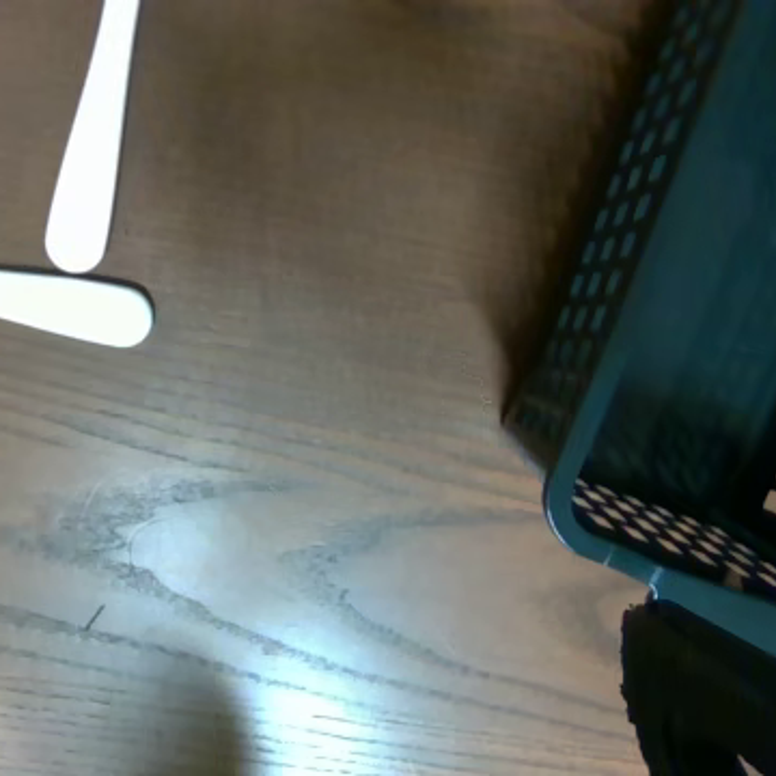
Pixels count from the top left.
- L/R of the dark basket at (740,412) w.r.t. gripper: right
- the white handle at (93,311) forward offset from the jaw tips along the gripper's axis: 7.1 inches
- lateral correction for the white handle at (93,311): left
- fingers to the dark basket at (740,412) forward along the gripper's pointing direction: 7.0 inches
